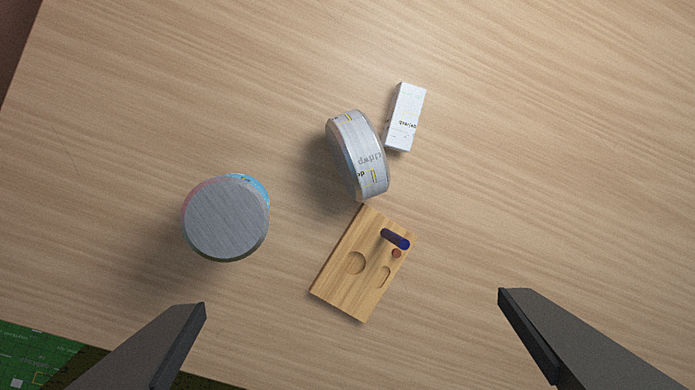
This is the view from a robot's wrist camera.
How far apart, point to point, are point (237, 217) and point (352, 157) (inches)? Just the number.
4.4

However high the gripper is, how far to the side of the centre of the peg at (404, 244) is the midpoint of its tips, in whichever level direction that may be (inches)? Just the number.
4.1

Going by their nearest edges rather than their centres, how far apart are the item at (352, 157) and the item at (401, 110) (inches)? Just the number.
0.7

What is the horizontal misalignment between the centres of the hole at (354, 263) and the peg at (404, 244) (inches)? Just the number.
1.8

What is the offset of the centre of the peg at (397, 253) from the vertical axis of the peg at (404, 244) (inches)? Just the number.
1.0

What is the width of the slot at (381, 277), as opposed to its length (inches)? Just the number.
0.5

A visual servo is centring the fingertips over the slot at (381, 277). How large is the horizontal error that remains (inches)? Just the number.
4.9

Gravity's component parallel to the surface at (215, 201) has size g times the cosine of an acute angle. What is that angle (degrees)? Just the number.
90

